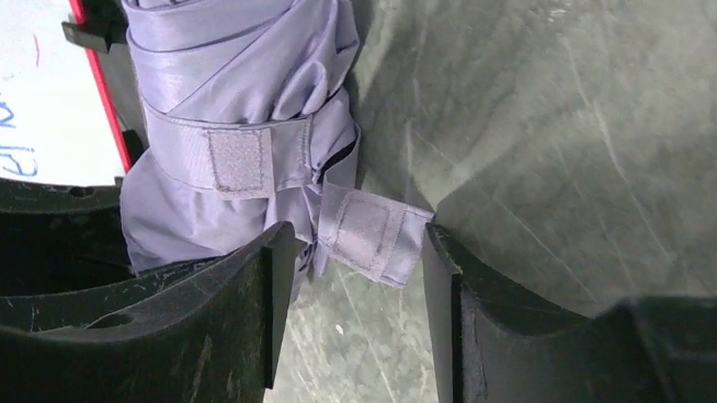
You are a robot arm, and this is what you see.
Operator: For the longest reach from an image edge to the umbrella @ (245, 41), should the arm enter from the right or left edge?
Robot: right
Operator: To drop the whiteboard @ (9, 113) out of the shot soonest, which way should the camera pan, right or left?
Robot: right
Operator: Measured horizontally, which side edge of the photo is a shorter distance from the whiteboard @ (9, 113): right or left?
Robot: left
